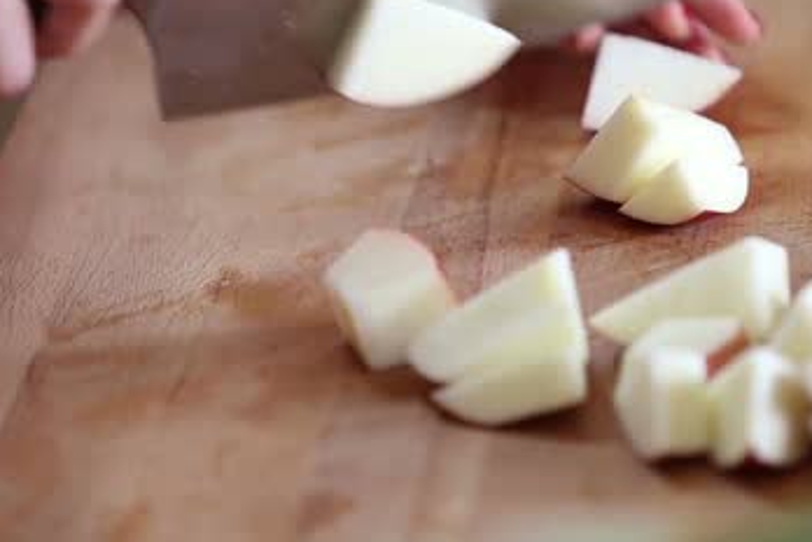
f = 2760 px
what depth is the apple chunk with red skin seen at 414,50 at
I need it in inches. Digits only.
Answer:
30.0
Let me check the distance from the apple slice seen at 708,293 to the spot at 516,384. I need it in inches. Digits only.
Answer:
2.2
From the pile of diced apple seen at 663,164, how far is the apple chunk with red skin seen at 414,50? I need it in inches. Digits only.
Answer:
3.0
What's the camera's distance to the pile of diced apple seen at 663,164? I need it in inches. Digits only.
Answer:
29.2
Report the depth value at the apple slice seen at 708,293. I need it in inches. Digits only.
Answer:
26.8
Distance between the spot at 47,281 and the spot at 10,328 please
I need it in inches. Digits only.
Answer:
1.0
